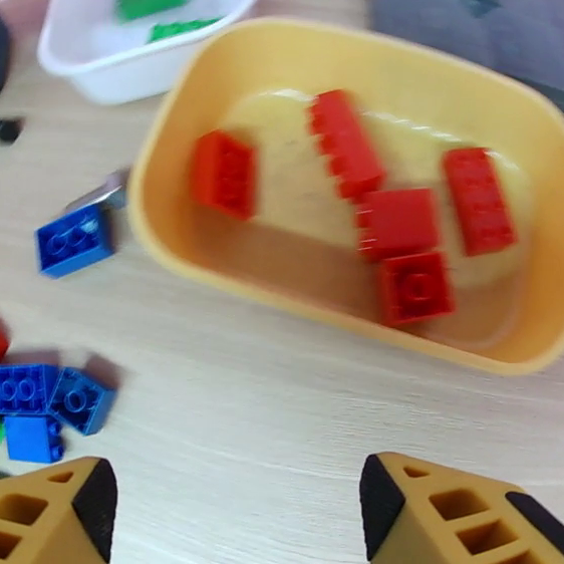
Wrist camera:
From the camera's view, is the blue brick at 74,241 to the left of my hand? Yes
camera frame: the location of the blue brick at 74,241 relative to the yellow plastic tray at 429,102, as left/right, up/down, forward/back distances? (Unit: inches) 9 in to the left, 3 in down, 1 in forward
